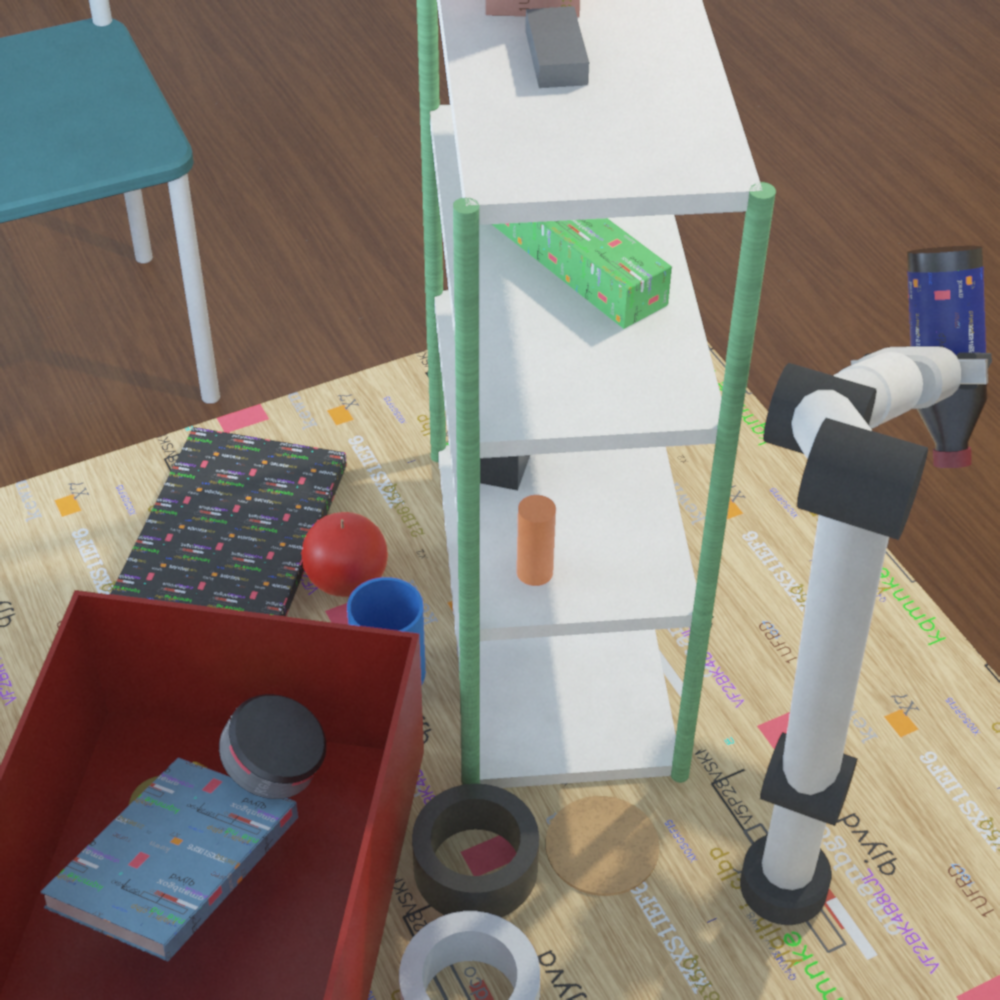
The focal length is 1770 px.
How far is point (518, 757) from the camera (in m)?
1.587
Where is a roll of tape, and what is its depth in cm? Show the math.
Location: (475, 815)
Endpoints: (473, 911), (477, 784)
Size in the image = sqrt((477 - 473)^2 + (911 - 784)^2) = 127 px
True size: about 11.1 cm
Depth = focal length * true size / size in the image = 1770 * 11.1 / 127 = 154.7 cm
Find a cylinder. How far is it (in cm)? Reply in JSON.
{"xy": [536, 540], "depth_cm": 140.9}
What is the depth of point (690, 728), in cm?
152.9
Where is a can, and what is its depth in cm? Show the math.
Location: (272, 746)
Endpoints: (244, 789), (300, 704)
Size in the image = sqrt((300 - 244)^2 + (789 - 704)^2) = 102 px
True size: about 8.7 cm
Depth = focal length * true size / size in the image = 1770 * 8.7 / 102 = 151.0 cm
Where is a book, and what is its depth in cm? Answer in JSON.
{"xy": [169, 859], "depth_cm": 141.7}
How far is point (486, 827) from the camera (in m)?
1.548
